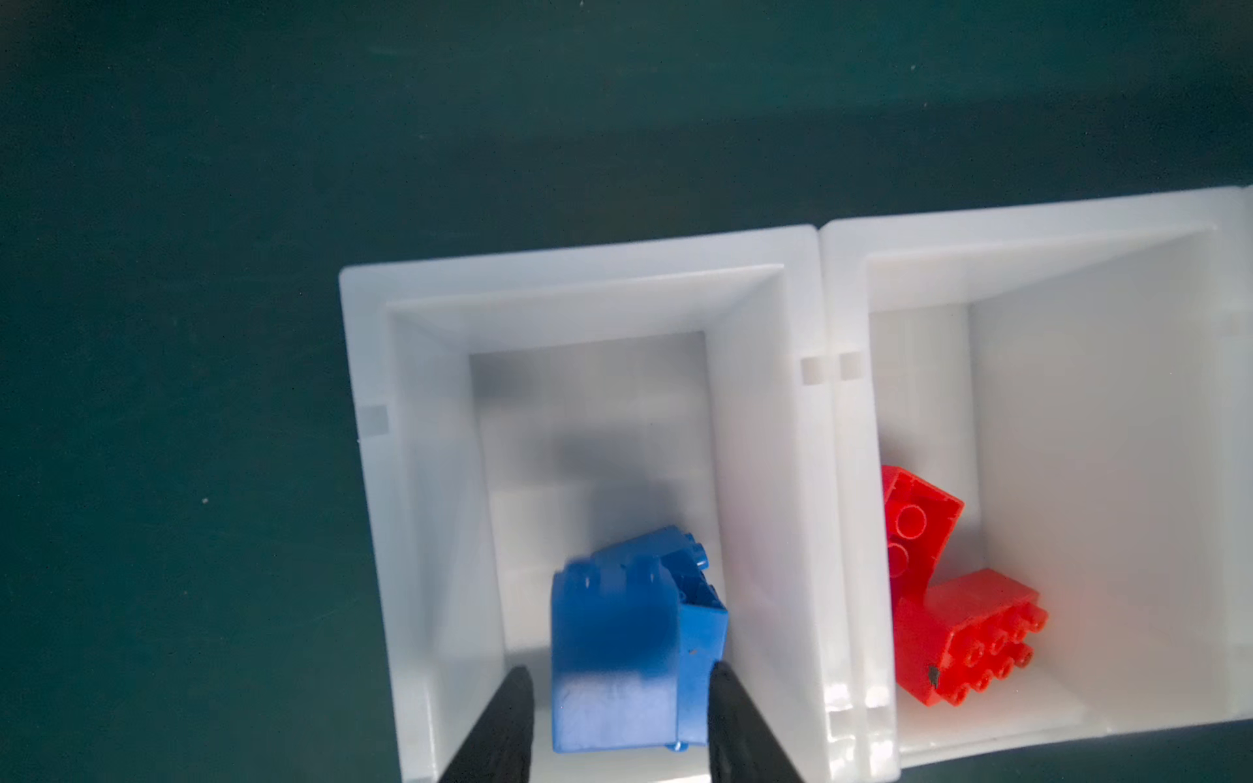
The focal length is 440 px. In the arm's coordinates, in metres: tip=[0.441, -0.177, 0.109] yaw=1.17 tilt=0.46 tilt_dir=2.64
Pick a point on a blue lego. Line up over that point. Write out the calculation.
Blue lego: at (637, 607)
Spot straight below the gripper: (610, 599)
Gap right in the picture ≈ 0.007 m
Gap up in the picture ≈ -0.002 m
Picture right, in the arm's axes = (cos(yaw), sin(yaw)) = (cos(1.17), sin(1.17)) = (0.390, 0.921)
Picture up, in the arm's axes = (-sin(yaw), cos(yaw)) = (-0.921, 0.390)
Move = gap right × picture right + gap up × picture up = 0.007 × (0.390, 0.921) + (-0.002) × (-0.921, 0.390) = (0.005, 0.006) m
Target = tip + move = (0.441, -0.177) + (0.005, 0.006) = (0.446, -0.171) m
Distance to move = √(0.005² + 0.006²) = 0.008 m
Lined up already (within 0.02 m)? 0.008 < 0.02, so yes
